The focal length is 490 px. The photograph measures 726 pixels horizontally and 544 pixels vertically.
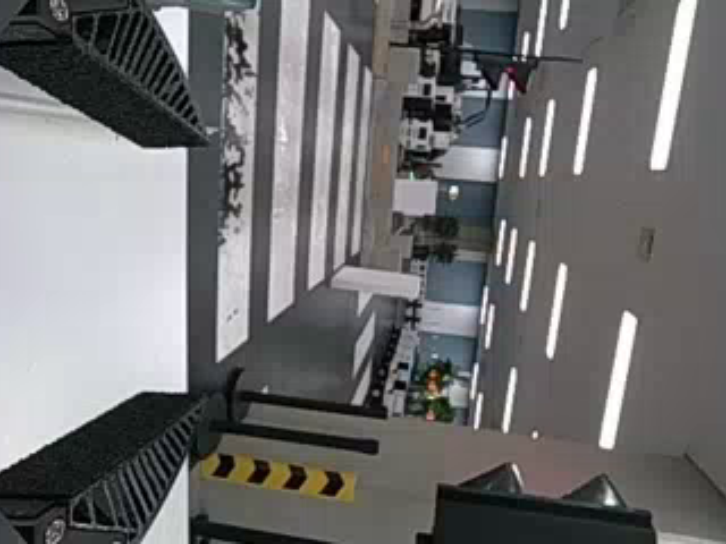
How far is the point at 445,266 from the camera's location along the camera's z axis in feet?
43.555

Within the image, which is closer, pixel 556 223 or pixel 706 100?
pixel 706 100

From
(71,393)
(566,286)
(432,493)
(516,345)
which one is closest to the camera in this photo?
(71,393)

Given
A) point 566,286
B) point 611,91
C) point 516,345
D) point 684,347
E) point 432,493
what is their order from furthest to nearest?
1. point 516,345
2. point 566,286
3. point 611,91
4. point 684,347
5. point 432,493

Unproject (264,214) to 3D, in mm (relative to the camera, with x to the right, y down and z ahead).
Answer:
(-601, -355, 3038)

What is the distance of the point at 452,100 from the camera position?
30.749ft

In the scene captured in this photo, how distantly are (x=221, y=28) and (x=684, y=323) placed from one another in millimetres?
3182

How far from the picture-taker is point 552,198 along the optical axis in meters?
7.260

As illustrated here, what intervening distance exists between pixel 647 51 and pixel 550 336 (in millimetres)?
3609

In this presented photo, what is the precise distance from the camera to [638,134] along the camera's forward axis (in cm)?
420.7

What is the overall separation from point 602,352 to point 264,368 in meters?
3.108

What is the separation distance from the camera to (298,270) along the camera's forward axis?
3897 mm

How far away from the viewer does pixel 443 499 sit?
1667 mm

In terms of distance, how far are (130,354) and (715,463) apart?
310.3 cm

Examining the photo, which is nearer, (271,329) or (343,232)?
(271,329)

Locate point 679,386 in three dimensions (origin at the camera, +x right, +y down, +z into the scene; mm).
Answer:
(2024, 734, 3052)

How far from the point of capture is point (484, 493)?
165.7cm

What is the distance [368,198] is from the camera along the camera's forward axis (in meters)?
6.784

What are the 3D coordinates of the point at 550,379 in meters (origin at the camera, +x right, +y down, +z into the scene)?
(2.420, 1.394, 6.260)

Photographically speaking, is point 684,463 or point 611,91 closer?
point 684,463

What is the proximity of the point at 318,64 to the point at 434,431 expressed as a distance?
9.234ft

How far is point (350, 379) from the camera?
7081mm

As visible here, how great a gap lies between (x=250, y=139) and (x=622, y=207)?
3.422m
